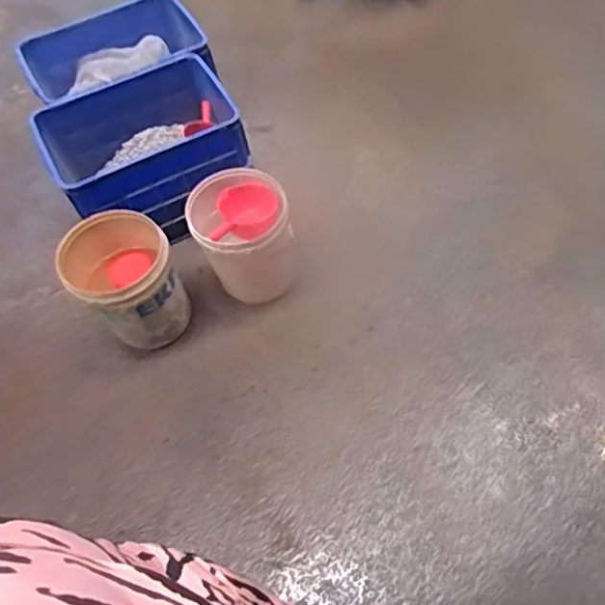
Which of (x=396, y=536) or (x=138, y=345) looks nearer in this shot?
(x=396, y=536)

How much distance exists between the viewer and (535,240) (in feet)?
6.909

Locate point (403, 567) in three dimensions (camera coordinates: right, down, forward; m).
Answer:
(0.270, 0.717, 1.451)

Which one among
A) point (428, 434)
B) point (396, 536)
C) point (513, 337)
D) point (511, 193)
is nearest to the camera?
point (396, 536)

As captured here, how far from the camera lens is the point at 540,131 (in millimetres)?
2374

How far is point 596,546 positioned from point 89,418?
158.4cm

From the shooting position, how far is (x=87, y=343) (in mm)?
2010

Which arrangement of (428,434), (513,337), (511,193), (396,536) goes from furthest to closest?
(511,193) → (513,337) → (428,434) → (396,536)

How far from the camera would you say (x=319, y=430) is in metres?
1.726

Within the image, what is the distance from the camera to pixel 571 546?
1435 mm

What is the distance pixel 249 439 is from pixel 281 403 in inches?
5.81

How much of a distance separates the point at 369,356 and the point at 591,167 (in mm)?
1265

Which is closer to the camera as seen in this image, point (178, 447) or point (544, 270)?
point (178, 447)

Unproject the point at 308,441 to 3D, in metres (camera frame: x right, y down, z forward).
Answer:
(0.018, 0.424, 1.711)

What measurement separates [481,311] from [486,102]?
3.416 ft

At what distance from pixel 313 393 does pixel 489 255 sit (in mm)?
854

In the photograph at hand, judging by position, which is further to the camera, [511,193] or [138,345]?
[511,193]

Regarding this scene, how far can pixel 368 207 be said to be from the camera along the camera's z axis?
2256 mm

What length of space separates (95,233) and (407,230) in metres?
1.062

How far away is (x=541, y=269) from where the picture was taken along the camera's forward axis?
202.0cm

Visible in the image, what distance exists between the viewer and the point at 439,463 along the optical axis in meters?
1.598

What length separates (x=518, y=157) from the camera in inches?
91.23

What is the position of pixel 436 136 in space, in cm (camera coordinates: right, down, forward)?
(56.0, -68.0, 240.9)
